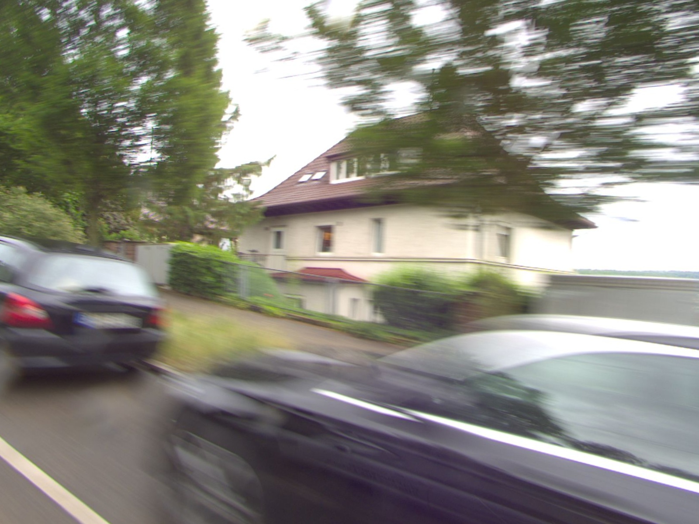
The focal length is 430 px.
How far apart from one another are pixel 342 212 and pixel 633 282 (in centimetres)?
1204

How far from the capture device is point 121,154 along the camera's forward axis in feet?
24.9

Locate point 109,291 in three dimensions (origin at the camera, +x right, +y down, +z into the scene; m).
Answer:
(-2.82, 0.33, 5.10)

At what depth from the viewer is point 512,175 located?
13.9 feet

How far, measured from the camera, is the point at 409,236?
48.0 feet

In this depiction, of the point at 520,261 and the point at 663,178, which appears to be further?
the point at 520,261

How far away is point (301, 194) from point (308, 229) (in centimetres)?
186

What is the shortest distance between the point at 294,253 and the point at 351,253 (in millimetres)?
3482

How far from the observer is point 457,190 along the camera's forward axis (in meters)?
5.14

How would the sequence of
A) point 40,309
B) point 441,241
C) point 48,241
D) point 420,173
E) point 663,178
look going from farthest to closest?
point 441,241 → point 48,241 → point 420,173 → point 40,309 → point 663,178

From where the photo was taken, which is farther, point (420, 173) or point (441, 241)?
point (441, 241)

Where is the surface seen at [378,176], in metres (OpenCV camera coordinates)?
(0.33, -0.91, 4.79)

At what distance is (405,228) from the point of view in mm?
14739

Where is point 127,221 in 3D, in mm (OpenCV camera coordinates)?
(-12721, -2225, 24930)

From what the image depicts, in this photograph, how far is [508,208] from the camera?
4.26 meters

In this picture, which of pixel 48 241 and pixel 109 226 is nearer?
pixel 48 241

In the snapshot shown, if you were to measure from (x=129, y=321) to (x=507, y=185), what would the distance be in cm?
414

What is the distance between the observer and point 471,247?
1298cm

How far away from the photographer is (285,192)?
21.2 meters

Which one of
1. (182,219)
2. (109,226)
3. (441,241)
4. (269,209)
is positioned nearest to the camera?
(441,241)

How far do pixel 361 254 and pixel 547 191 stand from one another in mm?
11399

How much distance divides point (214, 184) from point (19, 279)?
511 inches

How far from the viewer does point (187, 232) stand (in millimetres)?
18001
